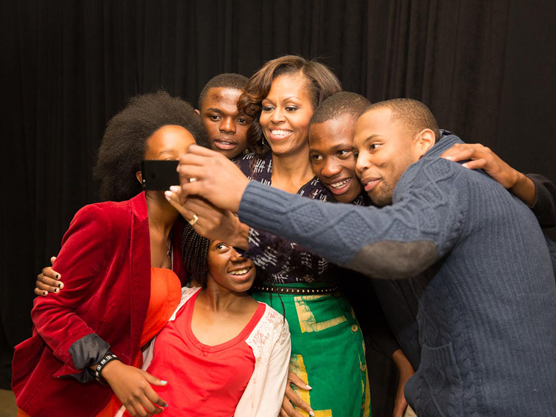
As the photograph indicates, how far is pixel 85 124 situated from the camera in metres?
4.03

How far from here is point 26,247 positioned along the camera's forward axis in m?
4.38

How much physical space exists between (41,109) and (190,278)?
276 cm

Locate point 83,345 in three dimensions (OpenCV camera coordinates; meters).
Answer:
(-0.58, 0.40, 1.59)

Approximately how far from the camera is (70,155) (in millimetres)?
4034

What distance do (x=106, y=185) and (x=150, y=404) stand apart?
2.99 feet

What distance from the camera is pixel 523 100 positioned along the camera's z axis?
2351 mm

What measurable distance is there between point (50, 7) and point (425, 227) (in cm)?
397

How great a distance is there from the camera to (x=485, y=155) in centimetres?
137

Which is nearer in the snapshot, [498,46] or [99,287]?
[99,287]

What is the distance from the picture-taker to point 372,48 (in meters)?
2.63

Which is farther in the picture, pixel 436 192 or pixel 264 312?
pixel 264 312

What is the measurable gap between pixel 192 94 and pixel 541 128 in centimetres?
210

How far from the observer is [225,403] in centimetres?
169

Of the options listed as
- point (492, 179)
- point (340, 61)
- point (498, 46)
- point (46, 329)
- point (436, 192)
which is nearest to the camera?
point (436, 192)

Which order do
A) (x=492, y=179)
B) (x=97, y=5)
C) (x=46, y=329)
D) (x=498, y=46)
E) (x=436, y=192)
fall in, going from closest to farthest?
1. (x=436, y=192)
2. (x=492, y=179)
3. (x=46, y=329)
4. (x=498, y=46)
5. (x=97, y=5)

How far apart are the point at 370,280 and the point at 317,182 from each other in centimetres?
43

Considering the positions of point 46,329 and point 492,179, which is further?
point 46,329

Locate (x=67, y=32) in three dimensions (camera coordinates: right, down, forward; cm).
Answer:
(-155, -130, 396)

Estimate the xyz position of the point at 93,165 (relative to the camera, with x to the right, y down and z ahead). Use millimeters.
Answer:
(-1361, -314, 3945)

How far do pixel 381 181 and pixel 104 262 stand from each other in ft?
2.98

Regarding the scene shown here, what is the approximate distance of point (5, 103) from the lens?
4348 millimetres

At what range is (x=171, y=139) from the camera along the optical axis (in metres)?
1.86
